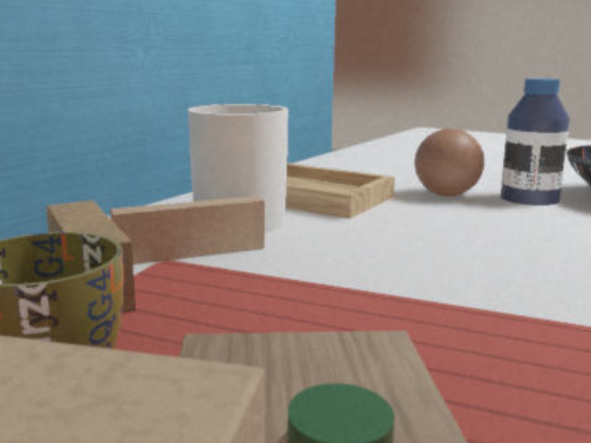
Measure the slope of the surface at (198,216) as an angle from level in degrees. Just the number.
90
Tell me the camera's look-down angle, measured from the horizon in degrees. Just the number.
16
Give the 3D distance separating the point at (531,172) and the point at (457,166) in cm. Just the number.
6.8
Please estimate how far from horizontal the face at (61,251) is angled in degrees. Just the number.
89
